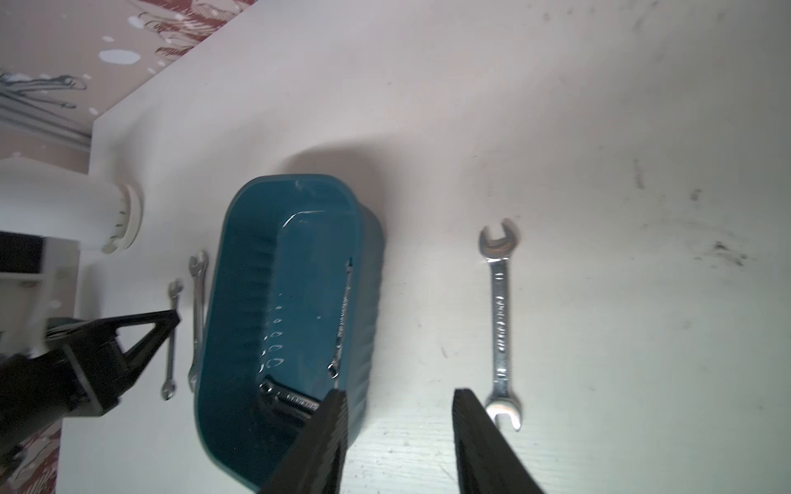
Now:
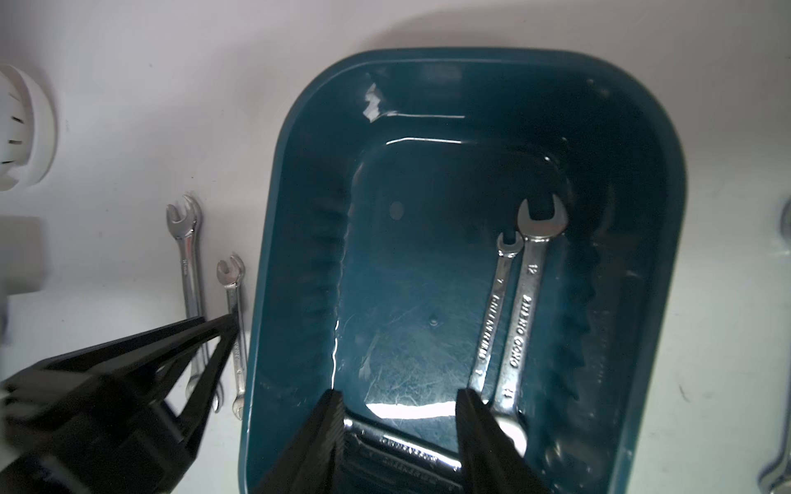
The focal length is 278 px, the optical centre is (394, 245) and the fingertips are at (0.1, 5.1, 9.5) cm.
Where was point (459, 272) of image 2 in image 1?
[329, 286]
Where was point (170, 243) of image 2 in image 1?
[190, 280]
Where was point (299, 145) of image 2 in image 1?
[234, 221]
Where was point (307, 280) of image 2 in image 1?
[243, 290]
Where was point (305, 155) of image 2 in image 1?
[239, 225]
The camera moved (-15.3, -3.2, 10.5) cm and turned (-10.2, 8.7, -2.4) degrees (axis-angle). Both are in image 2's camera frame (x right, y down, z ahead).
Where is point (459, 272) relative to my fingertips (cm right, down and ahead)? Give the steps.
Match in image 1: (329, 286)
Lens distortion: small
Without the rotation = (329, 286) rotated by (10.2, -8.7, 2.4) degrees = (283, 233)
Disparity in x = 283 − 459 = -176 px
Pixels from centre = 283 − 394 = -111 px
Depth = (focal length × move right − pixels from centre × move ahead) ÷ disparity = (278 × (-15.3) − (-111) × 10.5) ÷ (-176) = (-4253.4 − (-1165.5)) ÷ (-176) = -3087.9 ÷ (-176) = 17.5 cm
Right of the camera = (x − centre x) × depth ÷ focal length = (459 − 394) × 17.5 ÷ 278 = 4.1 cm
Down from the camera = (y − centre y) × depth ÷ focal length = (272 − 245) × 17.5 ÷ 278 = 1.7 cm
Offset = (right, down, depth) − fingertips = (4.1, 1.7, 17.5) − (0.1, 5.1, 9.5) = (4.0, -3.4, 8.0) cm
Between the fingers? no
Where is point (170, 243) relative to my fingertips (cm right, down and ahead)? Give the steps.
Match in image 1: (190, 280)
Lens distortion: small
Without the rotation = (190, 280) rotated by (10.2, -8.7, 2.4) degrees = (117, 221)
Disparity in x = 117 − 170 = -53 px
Pixels from centre = 117 − 394 = -277 px
Depth = (focal length × move right − pixels from centre × move ahead) ÷ disparity = (278 × (-15.3) − (-277) × 10.5) ÷ (-53) = (-4253.4 − (-2908.5)) ÷ (-53) = -1344.9 ÷ (-53) = 25.4 cm
Right of the camera = (x − centre x) × depth ÷ focal length = (170 − 394) × 25.4 ÷ 278 = -20.5 cm
Down from the camera = (y − centre y) × depth ÷ focal length = (243 − 245) × 25.4 ÷ 278 = -0.2 cm
Offset = (right, down, depth) − fingertips = (-20.5, -0.2, 25.4) − (0.1, 5.1, 9.5) = (-20.6, -5.3, 15.9) cm
Between the fingers? no
